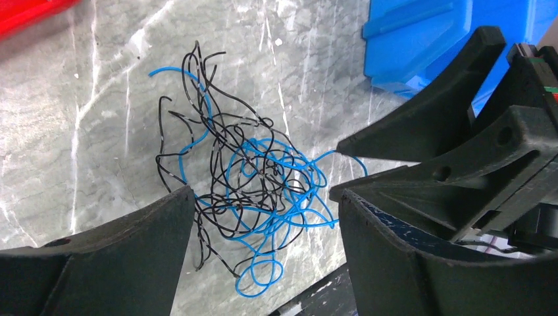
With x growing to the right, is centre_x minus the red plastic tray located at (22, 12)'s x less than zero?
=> no
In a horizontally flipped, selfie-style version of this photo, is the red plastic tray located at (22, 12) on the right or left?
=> right
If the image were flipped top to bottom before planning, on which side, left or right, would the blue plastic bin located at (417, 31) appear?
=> right
